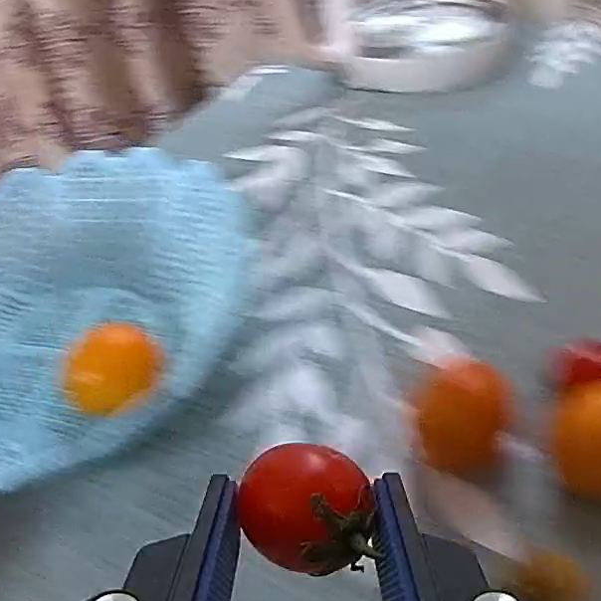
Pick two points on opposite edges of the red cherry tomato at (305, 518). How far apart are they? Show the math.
True size ~ 2.4 cm
Endpoints: (305, 444), (305, 572)
Apparent size = 572 - 444 = 128 px
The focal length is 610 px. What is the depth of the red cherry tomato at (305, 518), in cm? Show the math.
Depth = focal length * true size / apparent size = 610 * 2.4 / 128 = 11.4 cm
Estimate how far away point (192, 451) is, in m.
0.244
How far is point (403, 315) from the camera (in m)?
0.272
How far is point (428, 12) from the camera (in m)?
0.453
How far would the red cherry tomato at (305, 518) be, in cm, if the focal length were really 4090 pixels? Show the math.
Depth = focal length * true size / apparent size = 4090 * 2.4 / 128 = 76.7 cm
